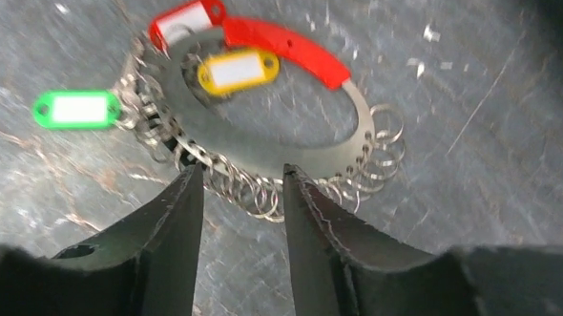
* **the green-tagged key near (68, 110) long side (cm):** 4.9
* **the yellow-tagged key near (233, 72) long side (cm):** 4.9
* **the yellow-tagged key near (233, 72) camera range (cm):** 24.0
* **range the metal plate near (256, 154) to the yellow-tagged key near (233, 72) (cm):** 4.9
* **the green-tagged key near (68, 110) z-depth (cm):** 23.1
* **estimated width of the yellow-tagged key near (233, 72) (cm):** 2.3
